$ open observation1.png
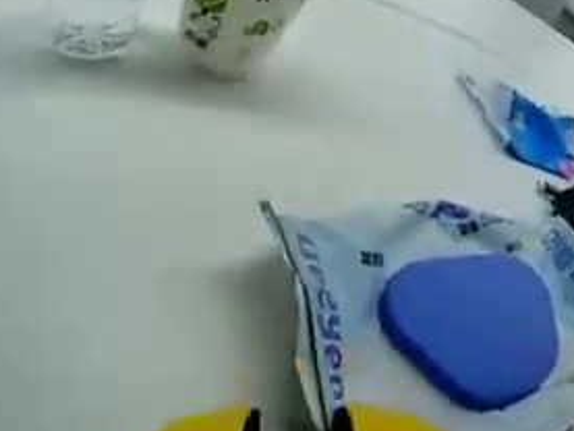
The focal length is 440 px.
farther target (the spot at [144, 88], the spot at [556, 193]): the spot at [556, 193]
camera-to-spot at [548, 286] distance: 21.0 centimeters
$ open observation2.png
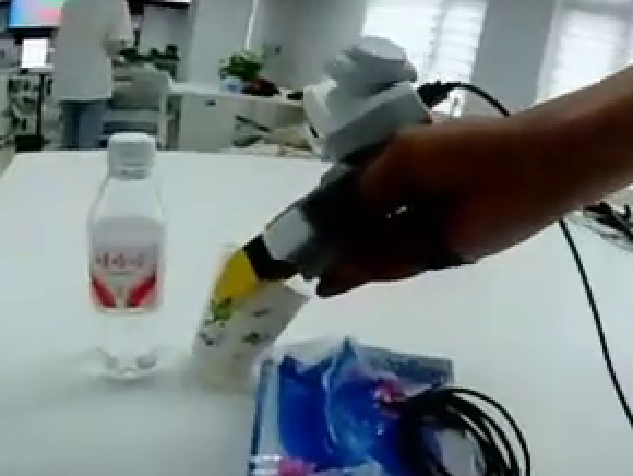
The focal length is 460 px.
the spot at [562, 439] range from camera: 34.8 centimeters
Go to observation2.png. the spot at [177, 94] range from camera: 307.4 centimeters
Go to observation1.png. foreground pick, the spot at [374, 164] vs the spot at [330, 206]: the spot at [330, 206]
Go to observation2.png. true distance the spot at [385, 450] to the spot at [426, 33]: 439.0 centimeters
